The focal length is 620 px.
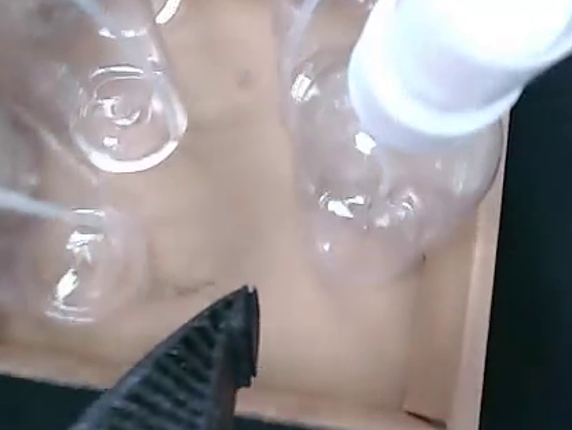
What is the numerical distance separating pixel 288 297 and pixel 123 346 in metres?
0.054

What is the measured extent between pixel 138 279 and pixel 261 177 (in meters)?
0.052

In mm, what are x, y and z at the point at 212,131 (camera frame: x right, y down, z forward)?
(-25, -28, 217)

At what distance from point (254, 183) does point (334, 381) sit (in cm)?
7.0

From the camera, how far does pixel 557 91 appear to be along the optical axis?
8.56 inches

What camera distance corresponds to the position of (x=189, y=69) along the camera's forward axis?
222 millimetres

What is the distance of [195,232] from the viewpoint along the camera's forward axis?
209 millimetres

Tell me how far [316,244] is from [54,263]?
0.084 meters

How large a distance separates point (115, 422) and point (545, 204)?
16.4 centimetres

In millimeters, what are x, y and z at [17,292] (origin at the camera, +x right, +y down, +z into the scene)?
(-85, 25, 206)

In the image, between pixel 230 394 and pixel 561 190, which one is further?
pixel 561 190

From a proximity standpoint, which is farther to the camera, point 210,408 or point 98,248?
point 98,248

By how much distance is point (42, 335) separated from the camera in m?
0.204

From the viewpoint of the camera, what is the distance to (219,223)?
20.9 cm

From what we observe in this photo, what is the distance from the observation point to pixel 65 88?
216 millimetres

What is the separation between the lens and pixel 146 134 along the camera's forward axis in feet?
0.706

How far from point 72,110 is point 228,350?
13.3 centimetres

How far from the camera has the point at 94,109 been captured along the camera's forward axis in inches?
8.54

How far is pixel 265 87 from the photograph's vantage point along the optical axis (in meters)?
0.221

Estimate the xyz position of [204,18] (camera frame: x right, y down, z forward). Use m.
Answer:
(-0.028, -0.069, 0.226)

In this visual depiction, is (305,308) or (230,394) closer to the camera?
(230,394)
